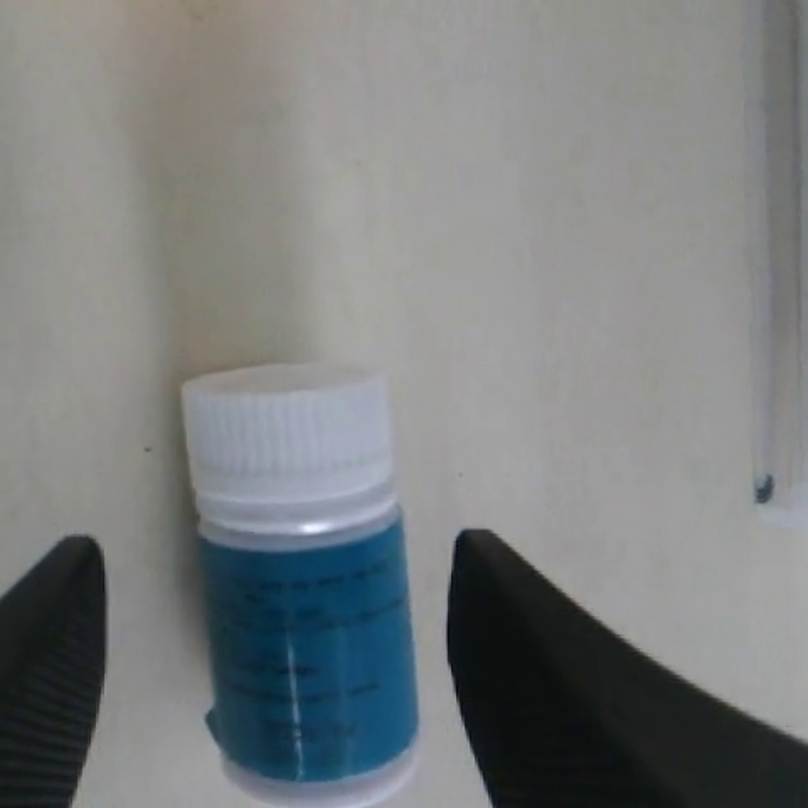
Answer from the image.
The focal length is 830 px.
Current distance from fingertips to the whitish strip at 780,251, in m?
0.205 metres
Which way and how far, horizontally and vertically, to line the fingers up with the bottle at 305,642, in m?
0.004 metres right, 0.016 metres down
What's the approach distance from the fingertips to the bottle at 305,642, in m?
0.009 metres
